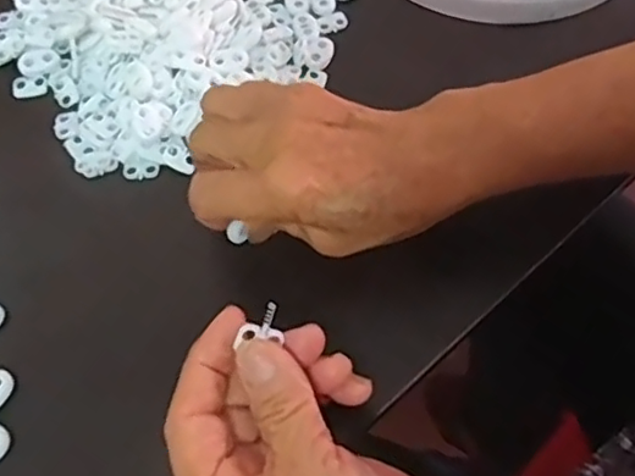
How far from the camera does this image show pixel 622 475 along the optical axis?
1.353ft

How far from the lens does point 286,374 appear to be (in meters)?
0.272

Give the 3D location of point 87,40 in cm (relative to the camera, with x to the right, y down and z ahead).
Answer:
(-13.2, -11.5, 40.0)

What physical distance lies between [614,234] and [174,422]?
0.366 meters

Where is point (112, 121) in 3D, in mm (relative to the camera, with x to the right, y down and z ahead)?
(-110, -65, 383)

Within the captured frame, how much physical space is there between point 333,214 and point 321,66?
0.141 m

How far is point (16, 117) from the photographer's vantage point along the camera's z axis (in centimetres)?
39.4

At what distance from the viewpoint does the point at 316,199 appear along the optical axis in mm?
285

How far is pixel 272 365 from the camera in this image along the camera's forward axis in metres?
0.274

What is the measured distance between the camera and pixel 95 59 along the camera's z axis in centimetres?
39.4

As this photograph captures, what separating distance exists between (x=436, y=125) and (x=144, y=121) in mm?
164

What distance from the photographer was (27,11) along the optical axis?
41.6cm

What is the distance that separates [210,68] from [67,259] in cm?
12.4

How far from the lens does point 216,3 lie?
40.2 centimetres

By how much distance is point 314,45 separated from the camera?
402mm

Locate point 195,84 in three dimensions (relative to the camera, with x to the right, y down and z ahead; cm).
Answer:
(-6.7, -8.7, 38.5)

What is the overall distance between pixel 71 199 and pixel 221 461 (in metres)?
0.178
